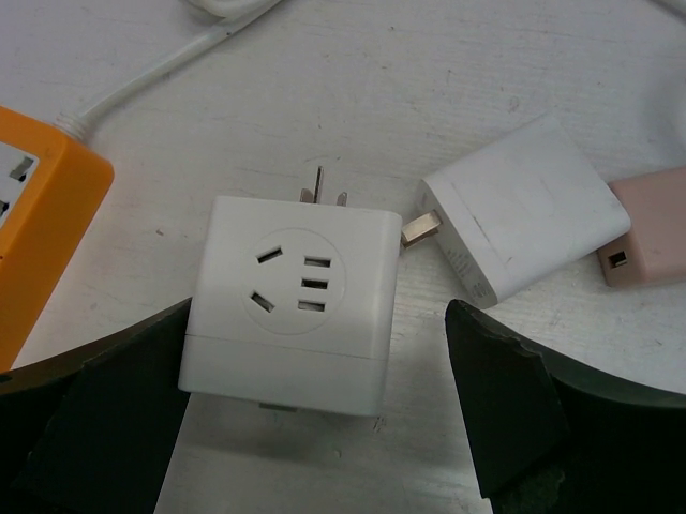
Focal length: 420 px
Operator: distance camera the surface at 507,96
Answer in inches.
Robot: 7.5 in
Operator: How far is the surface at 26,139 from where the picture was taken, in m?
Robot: 0.169 m
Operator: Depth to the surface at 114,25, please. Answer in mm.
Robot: 216 mm
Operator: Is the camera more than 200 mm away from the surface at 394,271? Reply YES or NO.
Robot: NO
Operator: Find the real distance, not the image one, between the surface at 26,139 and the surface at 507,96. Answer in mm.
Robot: 207 mm
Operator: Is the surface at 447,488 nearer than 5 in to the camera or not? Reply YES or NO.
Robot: NO
